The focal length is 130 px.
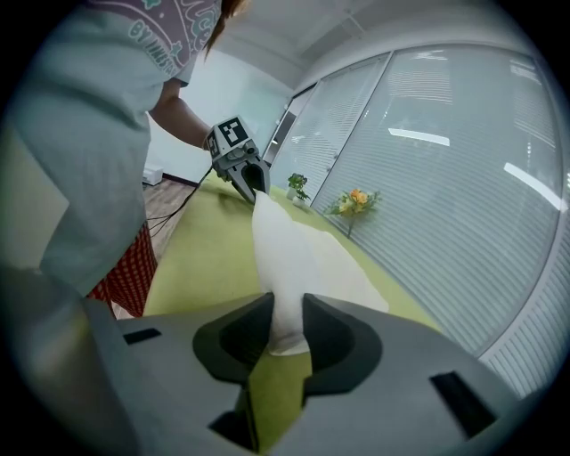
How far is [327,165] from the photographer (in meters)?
0.841

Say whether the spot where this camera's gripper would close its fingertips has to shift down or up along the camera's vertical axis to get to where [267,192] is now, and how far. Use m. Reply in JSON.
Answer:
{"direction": "up", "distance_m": 0.138}

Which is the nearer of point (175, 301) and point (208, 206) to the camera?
point (175, 301)

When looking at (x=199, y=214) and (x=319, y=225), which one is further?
(x=319, y=225)

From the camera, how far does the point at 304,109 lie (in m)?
1.381

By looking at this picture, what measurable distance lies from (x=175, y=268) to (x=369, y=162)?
81.0 centimetres

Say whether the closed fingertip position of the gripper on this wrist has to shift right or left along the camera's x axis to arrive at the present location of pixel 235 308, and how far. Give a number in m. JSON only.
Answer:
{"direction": "left", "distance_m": 0.026}

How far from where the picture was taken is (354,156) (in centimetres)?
67.3

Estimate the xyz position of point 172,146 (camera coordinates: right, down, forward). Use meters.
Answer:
(-1.989, -1.395, 1.687)

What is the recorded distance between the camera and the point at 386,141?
0.520 metres

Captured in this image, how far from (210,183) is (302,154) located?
101.9 centimetres

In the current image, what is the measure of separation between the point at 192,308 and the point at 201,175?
2.743 m

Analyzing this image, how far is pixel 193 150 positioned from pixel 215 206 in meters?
2.550

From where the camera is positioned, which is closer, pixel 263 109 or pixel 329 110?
pixel 329 110

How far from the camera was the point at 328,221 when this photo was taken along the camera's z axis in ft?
2.353

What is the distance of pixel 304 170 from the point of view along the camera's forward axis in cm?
106.1

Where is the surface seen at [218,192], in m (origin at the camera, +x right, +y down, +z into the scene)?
(-0.185, -0.092, 0.333)

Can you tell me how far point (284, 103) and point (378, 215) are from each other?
271.3cm

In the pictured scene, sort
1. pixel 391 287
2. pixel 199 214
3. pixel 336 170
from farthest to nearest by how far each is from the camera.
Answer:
pixel 336 170
pixel 391 287
pixel 199 214

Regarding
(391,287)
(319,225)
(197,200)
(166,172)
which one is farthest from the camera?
(166,172)

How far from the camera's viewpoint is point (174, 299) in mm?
82

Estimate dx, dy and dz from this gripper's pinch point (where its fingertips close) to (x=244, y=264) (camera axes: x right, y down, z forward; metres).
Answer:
(-0.048, -0.006, 0.058)

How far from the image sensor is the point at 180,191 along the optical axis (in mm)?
1818

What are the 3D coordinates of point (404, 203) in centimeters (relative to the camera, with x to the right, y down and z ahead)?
(46.4, -9.3, 42.7)

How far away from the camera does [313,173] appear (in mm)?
946

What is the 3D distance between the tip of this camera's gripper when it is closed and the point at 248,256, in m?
0.089

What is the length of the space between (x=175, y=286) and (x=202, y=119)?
9.129 feet
